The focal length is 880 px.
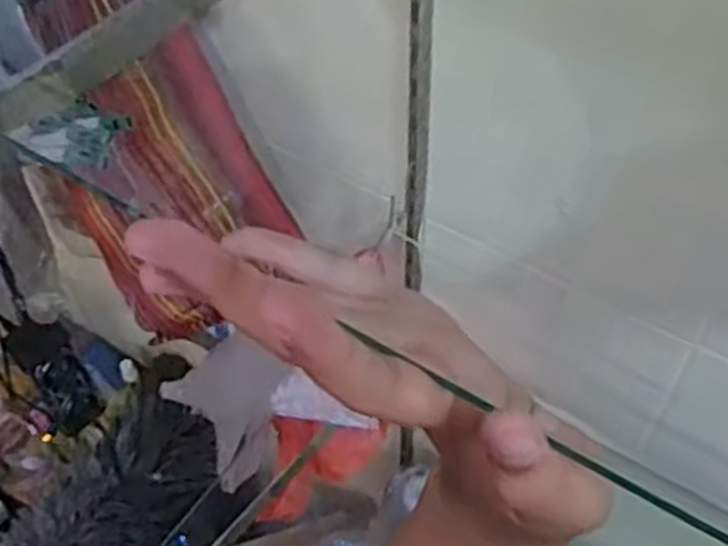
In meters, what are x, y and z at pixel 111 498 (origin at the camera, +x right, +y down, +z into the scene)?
(-0.292, 0.259, 1.005)

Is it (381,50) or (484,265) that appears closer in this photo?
(381,50)

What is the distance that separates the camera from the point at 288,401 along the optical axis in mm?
668

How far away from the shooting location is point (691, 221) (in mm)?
474

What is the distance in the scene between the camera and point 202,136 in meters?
0.575

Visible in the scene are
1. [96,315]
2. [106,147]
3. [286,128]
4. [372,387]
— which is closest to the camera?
[372,387]

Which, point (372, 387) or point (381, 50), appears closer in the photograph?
point (372, 387)

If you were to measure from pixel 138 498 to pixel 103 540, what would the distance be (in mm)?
59

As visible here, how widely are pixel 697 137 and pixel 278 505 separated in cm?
53.8

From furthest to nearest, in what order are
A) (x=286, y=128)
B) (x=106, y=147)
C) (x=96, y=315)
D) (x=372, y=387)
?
(x=96, y=315) > (x=286, y=128) > (x=106, y=147) > (x=372, y=387)

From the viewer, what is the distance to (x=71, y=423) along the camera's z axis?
3.629 ft

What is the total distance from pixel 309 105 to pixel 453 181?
0.108 m

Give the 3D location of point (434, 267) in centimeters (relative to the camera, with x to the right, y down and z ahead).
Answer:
(5.1, -0.4, 63.7)

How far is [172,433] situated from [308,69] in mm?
592

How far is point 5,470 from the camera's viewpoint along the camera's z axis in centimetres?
97.9

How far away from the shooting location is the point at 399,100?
0.538m

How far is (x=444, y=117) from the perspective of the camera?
0.528 meters

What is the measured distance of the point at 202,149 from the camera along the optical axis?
0.581 m

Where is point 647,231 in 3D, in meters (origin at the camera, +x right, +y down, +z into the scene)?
(0.160, -0.023, 0.500)

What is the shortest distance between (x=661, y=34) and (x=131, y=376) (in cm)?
85.9

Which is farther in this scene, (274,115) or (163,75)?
(274,115)

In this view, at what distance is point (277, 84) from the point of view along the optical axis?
59.4cm

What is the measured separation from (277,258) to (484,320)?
1.315ft
